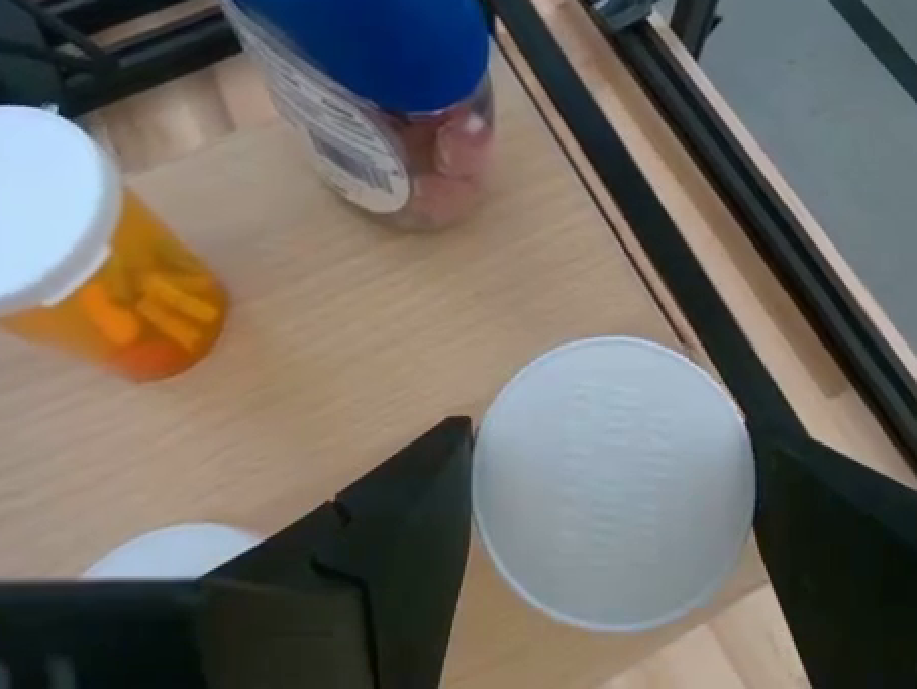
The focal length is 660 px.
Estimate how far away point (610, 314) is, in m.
0.20
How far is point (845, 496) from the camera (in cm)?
7.5
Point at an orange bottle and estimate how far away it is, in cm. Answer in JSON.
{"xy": [49, 257], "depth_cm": 12.8}
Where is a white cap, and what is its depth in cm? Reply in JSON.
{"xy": [15, 174], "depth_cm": 13.2}
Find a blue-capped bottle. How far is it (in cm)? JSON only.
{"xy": [364, 31], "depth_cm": 12.8}
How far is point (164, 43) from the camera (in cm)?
38.1
